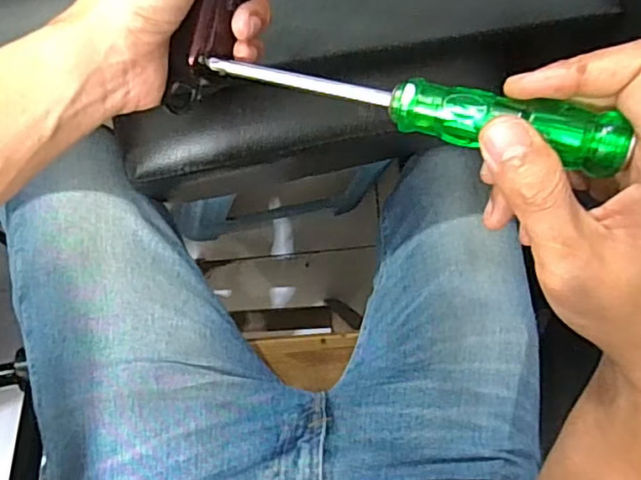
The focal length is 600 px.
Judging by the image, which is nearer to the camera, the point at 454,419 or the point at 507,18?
the point at 507,18

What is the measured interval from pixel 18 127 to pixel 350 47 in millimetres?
270

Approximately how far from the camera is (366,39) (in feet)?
1.51

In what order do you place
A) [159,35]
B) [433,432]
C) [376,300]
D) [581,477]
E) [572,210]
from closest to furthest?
[572,210], [159,35], [581,477], [433,432], [376,300]

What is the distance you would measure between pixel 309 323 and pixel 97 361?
52.1 centimetres

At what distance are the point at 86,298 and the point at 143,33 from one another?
275mm

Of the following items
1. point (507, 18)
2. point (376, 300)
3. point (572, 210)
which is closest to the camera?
point (572, 210)

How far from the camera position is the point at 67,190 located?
0.52 meters

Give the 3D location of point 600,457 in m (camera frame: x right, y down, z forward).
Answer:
(0.141, 0.110, 0.306)

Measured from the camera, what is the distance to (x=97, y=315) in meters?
0.48

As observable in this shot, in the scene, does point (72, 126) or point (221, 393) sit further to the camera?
point (221, 393)

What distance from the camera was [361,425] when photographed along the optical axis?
49.8 cm

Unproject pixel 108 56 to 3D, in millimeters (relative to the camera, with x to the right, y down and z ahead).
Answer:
(-98, -85, 275)

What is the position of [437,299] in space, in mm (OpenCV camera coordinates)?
(109, 56, 566)

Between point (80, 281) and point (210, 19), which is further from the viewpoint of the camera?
point (80, 281)

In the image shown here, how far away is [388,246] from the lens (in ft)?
2.12

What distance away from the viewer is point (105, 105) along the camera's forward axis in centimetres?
29.3

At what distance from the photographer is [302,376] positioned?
0.63 meters

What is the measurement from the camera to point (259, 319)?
96.9cm

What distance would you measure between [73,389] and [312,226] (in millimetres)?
668

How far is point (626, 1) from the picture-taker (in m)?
0.48

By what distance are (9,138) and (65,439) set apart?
302mm

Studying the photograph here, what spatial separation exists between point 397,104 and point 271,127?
259mm
